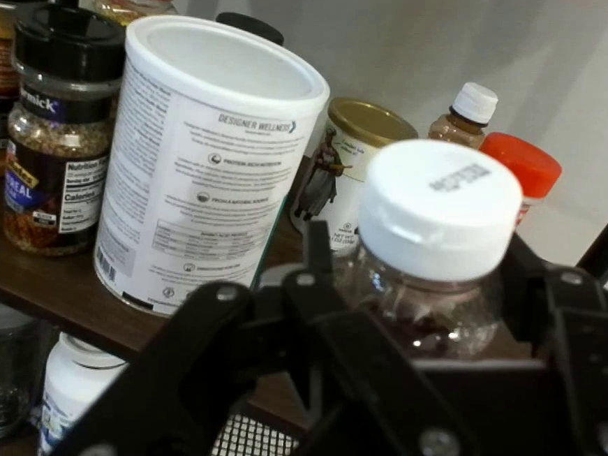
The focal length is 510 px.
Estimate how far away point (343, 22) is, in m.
0.565
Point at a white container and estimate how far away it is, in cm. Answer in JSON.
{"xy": [208, 162], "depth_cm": 23.6}
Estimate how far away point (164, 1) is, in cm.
36.2
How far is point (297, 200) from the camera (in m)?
0.401
